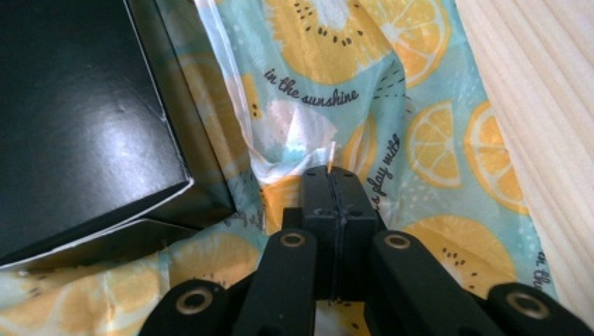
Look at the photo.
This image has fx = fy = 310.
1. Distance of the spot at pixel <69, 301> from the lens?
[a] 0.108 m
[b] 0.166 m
a
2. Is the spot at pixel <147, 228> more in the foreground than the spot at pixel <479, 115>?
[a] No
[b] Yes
b
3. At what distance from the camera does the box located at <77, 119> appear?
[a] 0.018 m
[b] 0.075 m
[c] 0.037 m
b
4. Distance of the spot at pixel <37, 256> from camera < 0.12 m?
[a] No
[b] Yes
b
